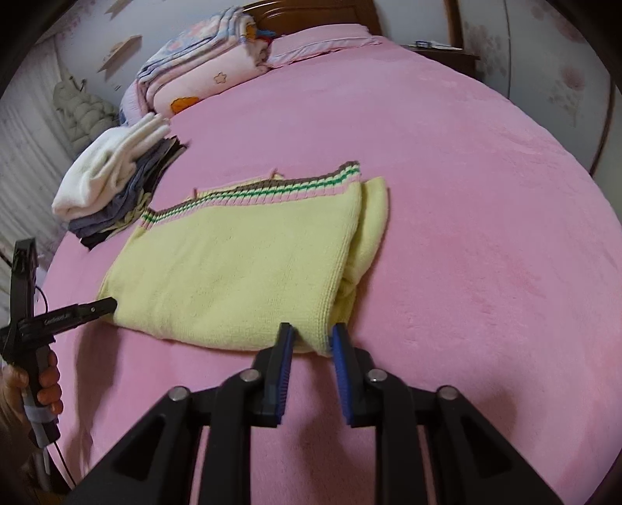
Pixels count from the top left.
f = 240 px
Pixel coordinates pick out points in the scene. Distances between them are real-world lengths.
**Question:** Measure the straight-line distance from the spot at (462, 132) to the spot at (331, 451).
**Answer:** 35.2 cm

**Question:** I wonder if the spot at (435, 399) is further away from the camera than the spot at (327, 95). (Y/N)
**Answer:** N

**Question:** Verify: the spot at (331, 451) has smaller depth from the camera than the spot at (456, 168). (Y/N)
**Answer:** Y

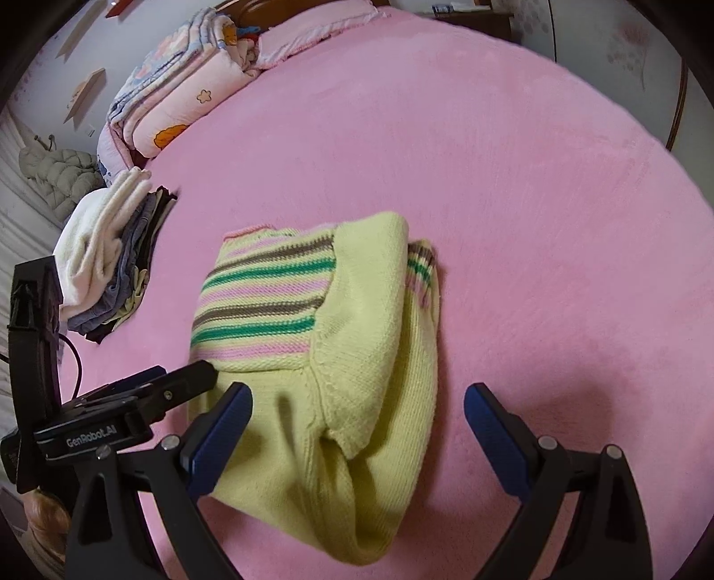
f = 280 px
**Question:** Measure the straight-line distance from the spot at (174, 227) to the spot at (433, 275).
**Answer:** 41.7 cm

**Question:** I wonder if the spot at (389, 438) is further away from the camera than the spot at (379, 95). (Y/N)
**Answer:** N

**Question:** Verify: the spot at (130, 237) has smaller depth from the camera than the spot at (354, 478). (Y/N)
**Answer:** N

